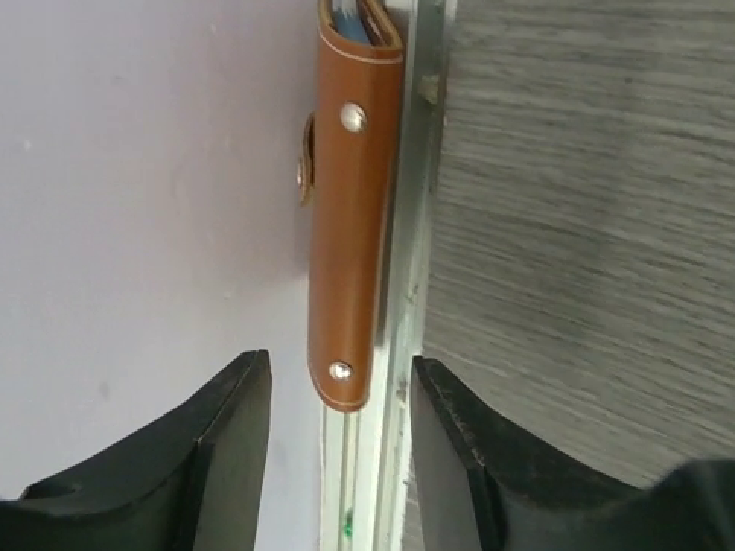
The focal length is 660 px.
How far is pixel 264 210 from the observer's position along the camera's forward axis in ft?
0.72

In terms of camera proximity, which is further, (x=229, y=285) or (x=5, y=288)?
(x=229, y=285)

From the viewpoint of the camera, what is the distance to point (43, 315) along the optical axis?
16.6 centimetres

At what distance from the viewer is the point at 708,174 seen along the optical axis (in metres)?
0.12

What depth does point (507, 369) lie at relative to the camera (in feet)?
0.54

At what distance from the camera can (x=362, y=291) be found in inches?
6.83

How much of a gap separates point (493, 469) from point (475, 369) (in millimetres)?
93

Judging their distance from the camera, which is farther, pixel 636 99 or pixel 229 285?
pixel 229 285

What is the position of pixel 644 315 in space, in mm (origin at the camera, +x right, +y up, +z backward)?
(58, -8, -138)

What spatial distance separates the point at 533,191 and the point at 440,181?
0.02 m

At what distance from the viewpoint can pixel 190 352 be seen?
0.21 meters

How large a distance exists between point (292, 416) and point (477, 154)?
6.25 inches

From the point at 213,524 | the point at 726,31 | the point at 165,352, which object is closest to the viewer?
the point at 213,524

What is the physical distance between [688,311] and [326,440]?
0.598 feet

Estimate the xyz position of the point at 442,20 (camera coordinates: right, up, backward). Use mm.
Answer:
(17, 59, -152)

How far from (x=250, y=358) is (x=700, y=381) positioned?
0.09 m

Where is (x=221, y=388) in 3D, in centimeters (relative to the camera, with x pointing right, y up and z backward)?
(-2.5, -1.9, -11.2)

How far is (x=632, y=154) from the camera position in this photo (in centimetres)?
12.9

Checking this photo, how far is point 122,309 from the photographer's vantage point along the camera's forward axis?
18.6cm

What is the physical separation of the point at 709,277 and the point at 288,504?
213mm

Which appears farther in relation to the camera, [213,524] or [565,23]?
[565,23]

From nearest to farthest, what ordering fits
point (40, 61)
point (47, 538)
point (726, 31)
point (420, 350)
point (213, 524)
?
point (47, 538) → point (213, 524) → point (726, 31) → point (40, 61) → point (420, 350)

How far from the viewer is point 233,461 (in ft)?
0.32
